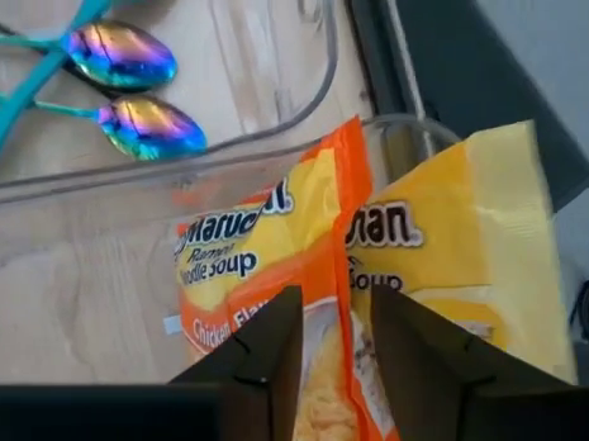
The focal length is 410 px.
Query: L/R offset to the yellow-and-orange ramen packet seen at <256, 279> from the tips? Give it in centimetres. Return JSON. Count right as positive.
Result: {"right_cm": -2.5}
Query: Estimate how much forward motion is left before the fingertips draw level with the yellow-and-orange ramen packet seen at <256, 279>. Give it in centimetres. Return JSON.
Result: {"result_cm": 3.7}
